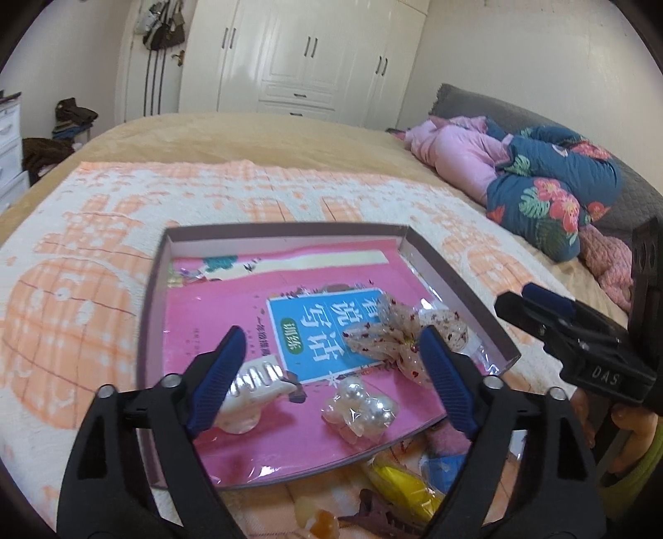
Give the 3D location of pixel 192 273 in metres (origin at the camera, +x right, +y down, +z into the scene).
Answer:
(-0.137, 0.009, 0.227)

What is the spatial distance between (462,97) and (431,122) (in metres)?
1.01

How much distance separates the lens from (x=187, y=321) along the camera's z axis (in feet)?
0.60

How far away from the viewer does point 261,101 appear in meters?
2.06

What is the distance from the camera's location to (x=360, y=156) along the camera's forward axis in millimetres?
811

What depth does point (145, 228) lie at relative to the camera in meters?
0.26

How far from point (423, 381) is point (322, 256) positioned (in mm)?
180

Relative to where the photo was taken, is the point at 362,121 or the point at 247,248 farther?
the point at 362,121

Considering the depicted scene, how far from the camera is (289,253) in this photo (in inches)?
11.21

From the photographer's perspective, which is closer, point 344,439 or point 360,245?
point 344,439

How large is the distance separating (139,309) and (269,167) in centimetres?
39.5

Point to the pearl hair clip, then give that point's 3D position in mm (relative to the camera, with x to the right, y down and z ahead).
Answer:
[363, 409], at (19, 87, 135)

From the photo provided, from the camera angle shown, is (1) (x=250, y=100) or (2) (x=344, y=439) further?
(1) (x=250, y=100)

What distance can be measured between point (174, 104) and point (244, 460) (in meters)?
3.19

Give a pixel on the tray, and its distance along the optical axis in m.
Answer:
(456, 286), 0.270 m

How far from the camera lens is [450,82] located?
1791mm

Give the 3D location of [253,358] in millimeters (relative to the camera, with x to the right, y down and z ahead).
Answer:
(-58, 71, 178)

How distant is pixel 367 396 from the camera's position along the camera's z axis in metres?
0.14

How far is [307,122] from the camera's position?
1.27 m
